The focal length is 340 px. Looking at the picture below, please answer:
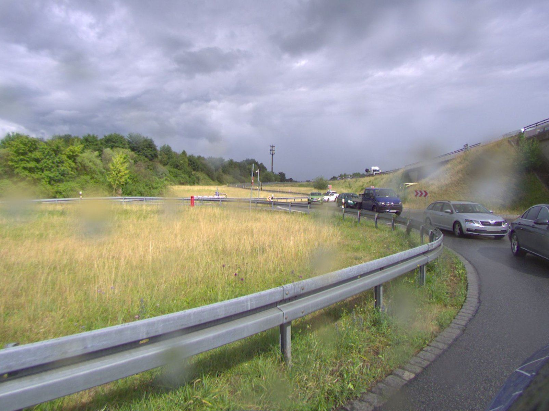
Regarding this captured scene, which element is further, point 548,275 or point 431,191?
point 431,191

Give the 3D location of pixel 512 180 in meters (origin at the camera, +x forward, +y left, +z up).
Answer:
(28.61, -19.04, 1.96)

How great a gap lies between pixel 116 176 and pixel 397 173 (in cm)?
6167

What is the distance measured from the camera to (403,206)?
29.7 metres

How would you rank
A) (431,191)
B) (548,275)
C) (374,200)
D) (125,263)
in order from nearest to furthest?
(548,275), (125,263), (374,200), (431,191)

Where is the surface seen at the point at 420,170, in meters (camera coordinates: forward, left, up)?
(73.80, -30.61, 7.16)

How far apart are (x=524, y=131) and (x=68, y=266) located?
39.5 metres

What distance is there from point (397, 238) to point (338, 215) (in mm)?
9855

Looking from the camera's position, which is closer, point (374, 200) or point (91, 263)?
point (91, 263)

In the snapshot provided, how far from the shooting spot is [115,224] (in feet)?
66.0

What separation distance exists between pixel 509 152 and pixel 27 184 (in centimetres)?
5531

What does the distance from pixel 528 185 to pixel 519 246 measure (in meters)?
21.8

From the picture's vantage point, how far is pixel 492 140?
138ft

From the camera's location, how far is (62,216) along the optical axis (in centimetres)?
2475

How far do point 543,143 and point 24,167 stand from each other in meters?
58.6

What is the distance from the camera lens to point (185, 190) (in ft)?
250

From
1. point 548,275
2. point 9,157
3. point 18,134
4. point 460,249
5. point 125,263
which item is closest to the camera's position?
point 548,275

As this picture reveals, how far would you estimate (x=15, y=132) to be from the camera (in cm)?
5030

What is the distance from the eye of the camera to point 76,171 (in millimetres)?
47428

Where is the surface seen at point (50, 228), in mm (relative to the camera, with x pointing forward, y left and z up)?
(18413, 12588, -1282)

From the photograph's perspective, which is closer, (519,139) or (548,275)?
(548,275)

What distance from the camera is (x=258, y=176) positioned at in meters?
37.4

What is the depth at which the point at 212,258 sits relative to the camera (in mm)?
9172
